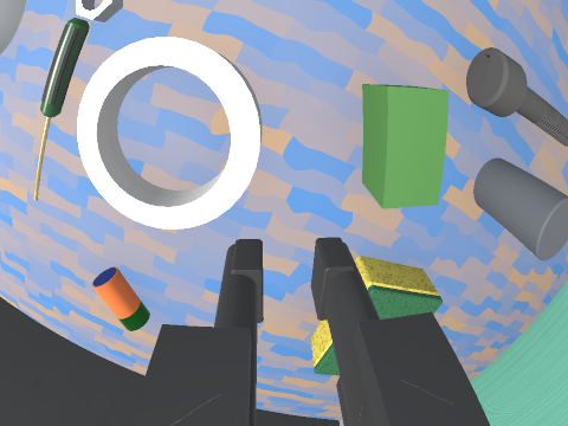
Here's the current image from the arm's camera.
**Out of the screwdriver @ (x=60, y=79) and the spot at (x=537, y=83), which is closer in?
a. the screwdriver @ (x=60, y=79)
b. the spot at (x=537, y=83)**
a. the screwdriver @ (x=60, y=79)

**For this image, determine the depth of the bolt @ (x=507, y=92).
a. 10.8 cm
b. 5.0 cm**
a. 10.8 cm

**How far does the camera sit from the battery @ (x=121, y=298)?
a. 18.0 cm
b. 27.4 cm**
a. 18.0 cm

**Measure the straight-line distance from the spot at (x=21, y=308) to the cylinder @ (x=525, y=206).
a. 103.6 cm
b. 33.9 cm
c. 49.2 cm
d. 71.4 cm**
c. 49.2 cm

